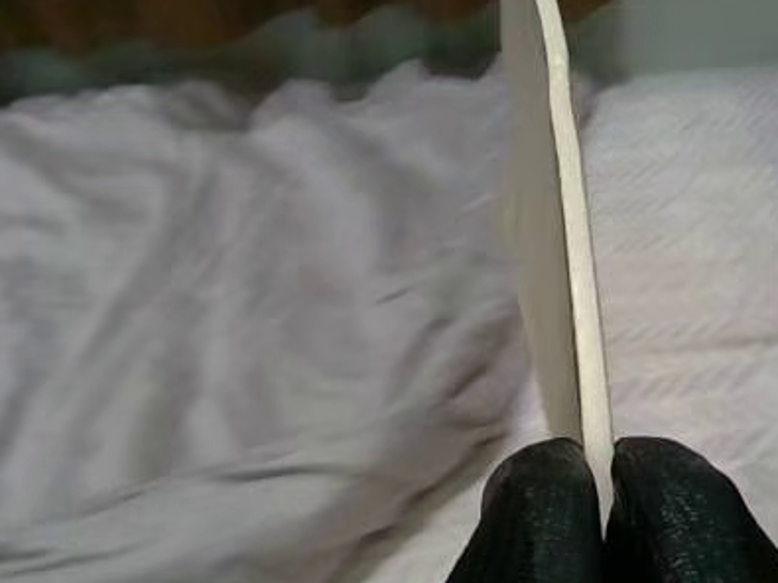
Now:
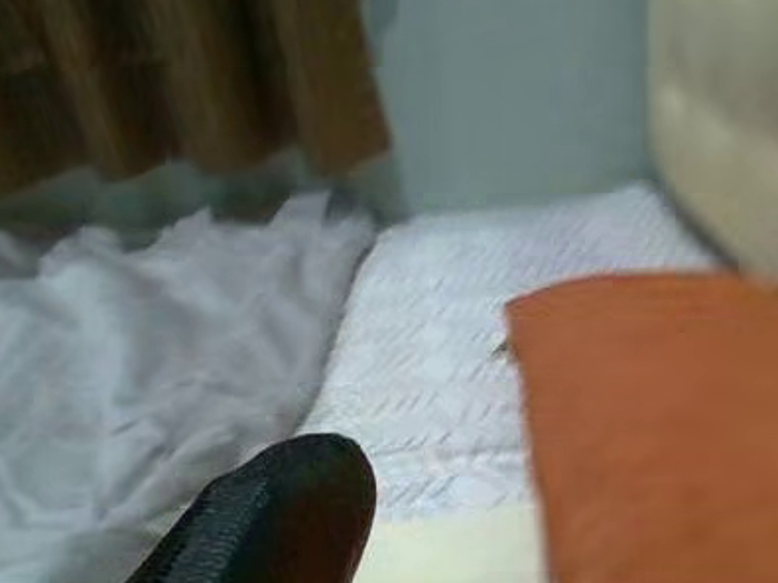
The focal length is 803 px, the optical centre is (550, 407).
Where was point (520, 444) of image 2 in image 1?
out of view
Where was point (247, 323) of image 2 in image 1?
[488, 189]
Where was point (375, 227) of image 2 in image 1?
[594, 86]
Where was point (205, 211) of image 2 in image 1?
[414, 65]
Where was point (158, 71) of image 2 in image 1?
out of view
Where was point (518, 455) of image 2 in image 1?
out of view
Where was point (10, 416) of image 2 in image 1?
[265, 277]
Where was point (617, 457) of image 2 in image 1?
out of view
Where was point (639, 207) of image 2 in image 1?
out of view
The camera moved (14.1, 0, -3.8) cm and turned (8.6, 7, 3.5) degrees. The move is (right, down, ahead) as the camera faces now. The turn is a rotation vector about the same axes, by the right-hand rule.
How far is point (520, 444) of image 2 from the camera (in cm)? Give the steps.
Match in image 1: out of view, so can't triangulate
Depth ≈ 61.2 cm
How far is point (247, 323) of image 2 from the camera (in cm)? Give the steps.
Match in image 1: (488, 189)
Lens distortion: small
Corrected for the turn = (488, 189) rotated by (-8.6, -7, -3.5) degrees = (381, 319)
Shift in x = 381 - 247 = 134 px
Pixels from centre = 381 - 550 = -169 px
Depth = (focal length × move right - pixels from centre × move ahead) / shift = (803 × 14.1 - (-169) × (-3.8)) / 134 = (11322.3 - 642.2) / 134 = 10680.1 / 134 = 79.7 cm
